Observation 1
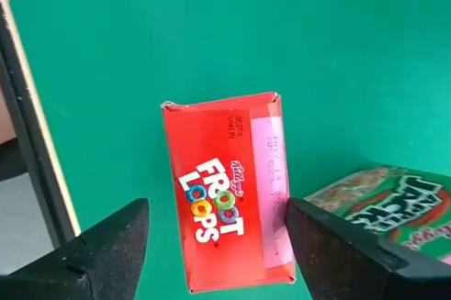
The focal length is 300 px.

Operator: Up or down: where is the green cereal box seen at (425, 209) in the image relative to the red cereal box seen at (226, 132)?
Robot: down
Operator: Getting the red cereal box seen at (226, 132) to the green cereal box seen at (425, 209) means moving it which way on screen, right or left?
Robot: right
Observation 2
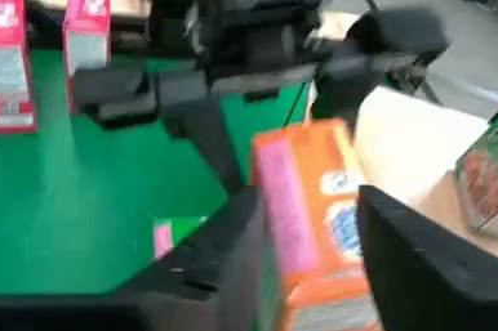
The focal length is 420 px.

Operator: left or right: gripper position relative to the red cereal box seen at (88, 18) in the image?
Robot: right
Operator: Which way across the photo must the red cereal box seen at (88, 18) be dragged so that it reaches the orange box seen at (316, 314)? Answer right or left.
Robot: right
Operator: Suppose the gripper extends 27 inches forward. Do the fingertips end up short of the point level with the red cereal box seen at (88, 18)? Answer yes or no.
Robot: no
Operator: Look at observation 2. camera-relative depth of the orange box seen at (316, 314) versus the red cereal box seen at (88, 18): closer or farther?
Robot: closer
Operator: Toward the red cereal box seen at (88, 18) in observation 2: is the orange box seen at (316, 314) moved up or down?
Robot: up
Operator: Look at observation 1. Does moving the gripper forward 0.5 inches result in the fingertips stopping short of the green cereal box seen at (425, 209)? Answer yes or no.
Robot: yes
